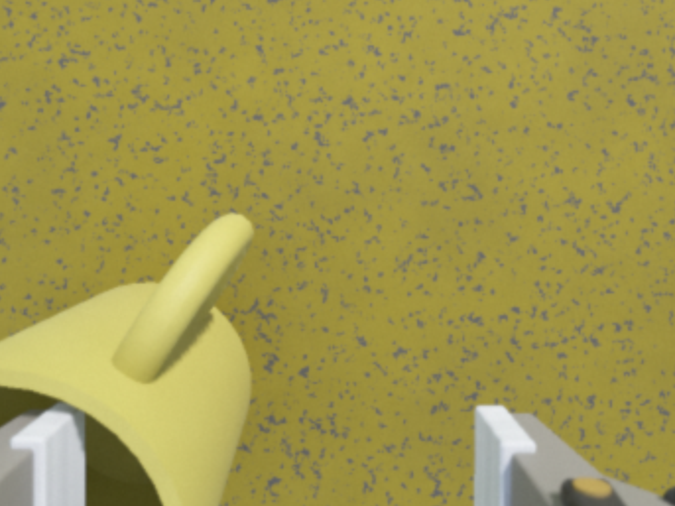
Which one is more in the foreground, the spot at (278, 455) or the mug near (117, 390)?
the mug near (117, 390)
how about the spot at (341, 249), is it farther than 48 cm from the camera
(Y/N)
N.
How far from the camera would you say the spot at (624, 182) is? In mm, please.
It's 218 mm away.
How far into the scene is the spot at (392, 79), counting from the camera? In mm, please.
Depth: 212 mm.
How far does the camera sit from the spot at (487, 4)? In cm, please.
The depth is 21.1 cm.
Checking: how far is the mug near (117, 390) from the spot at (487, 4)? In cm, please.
17.2 cm
